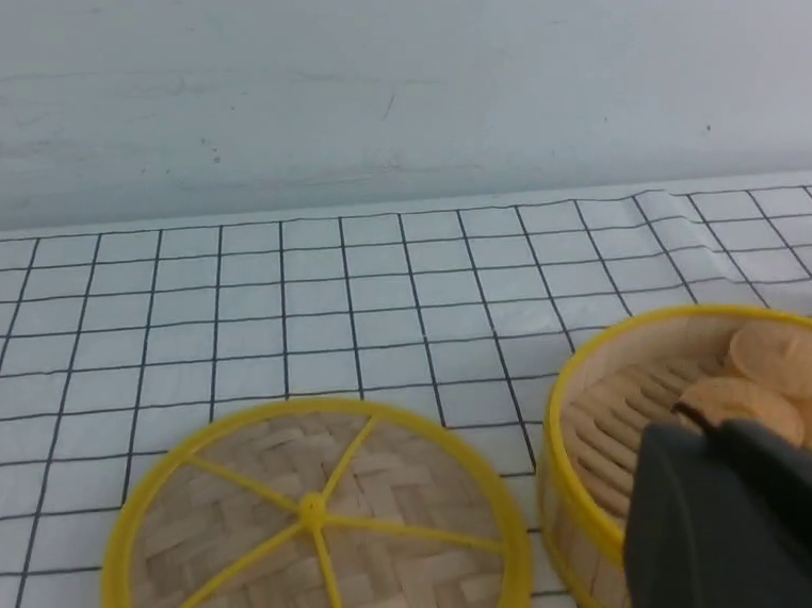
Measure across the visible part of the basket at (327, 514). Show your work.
True size ≈ 21.5 cm
Opposite edges: (123, 510), (518, 510)
Size in the image = 518 - 123 = 395 px
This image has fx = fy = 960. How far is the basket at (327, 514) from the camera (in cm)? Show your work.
Depth = focal length * true size / size in the image = 960 * 21.5 / 395 = 52.3 cm
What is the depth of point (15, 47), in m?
0.72
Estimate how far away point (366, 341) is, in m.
0.66
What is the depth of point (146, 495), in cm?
53.4
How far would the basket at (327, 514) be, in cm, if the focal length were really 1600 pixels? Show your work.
Depth = focal length * true size / size in the image = 1600 * 21.5 / 395 = 87.1 cm
